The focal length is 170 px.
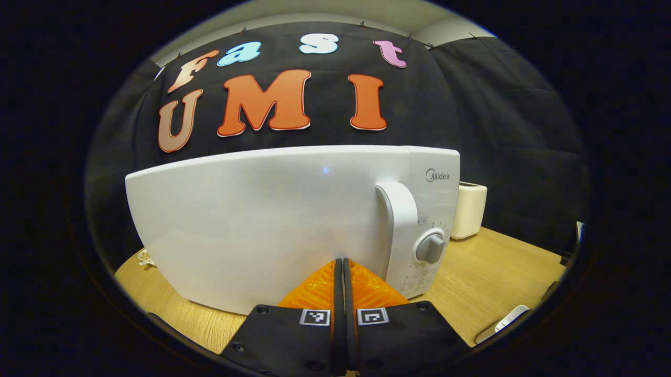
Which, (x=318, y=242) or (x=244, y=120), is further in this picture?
(x=244, y=120)

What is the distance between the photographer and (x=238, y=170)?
11.2 centimetres

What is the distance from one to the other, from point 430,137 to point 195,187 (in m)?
0.74

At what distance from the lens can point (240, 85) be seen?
0.46 m

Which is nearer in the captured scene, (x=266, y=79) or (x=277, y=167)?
(x=277, y=167)

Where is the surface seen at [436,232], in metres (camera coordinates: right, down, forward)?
(0.108, 0.050, 0.148)

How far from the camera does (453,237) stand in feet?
1.16

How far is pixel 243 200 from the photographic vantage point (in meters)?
0.12

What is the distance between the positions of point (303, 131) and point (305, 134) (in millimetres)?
16

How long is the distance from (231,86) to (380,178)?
2.404ft

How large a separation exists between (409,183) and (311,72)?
2.214 ft

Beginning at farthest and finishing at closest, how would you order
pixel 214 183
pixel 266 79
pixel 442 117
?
pixel 442 117, pixel 266 79, pixel 214 183

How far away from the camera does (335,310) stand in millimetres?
69

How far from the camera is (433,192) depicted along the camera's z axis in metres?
0.14

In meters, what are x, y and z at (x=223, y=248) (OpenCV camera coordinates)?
(-0.106, 0.062, 0.125)

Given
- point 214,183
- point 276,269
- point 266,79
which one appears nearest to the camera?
point 214,183

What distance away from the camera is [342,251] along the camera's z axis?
0.14 m

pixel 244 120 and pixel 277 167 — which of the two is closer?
pixel 277 167

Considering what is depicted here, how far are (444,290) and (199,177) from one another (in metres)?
0.38

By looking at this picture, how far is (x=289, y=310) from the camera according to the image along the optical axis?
0.06 metres

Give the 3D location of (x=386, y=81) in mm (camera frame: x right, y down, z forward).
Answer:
(219, -525, 539)

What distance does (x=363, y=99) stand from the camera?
1.826ft

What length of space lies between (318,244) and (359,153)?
9.2cm
